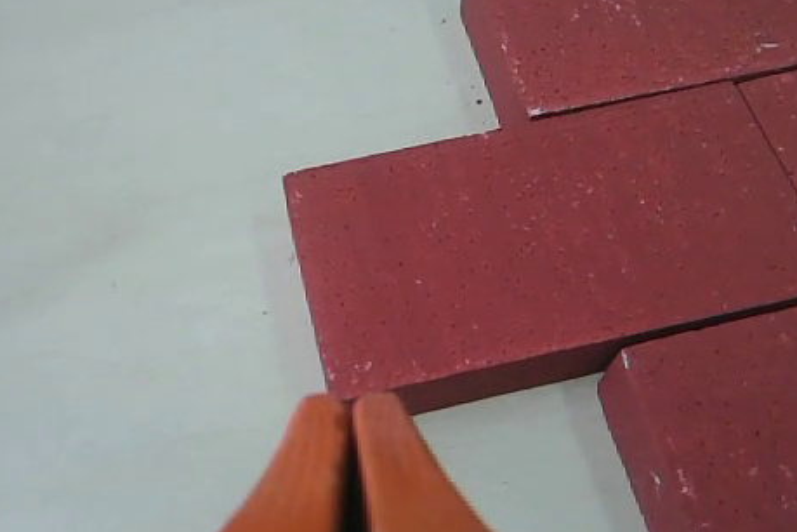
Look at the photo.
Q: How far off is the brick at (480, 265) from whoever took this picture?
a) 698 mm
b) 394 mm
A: b
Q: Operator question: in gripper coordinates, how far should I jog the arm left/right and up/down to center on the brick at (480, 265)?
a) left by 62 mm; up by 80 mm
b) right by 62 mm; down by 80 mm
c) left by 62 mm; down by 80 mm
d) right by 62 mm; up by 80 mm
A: b
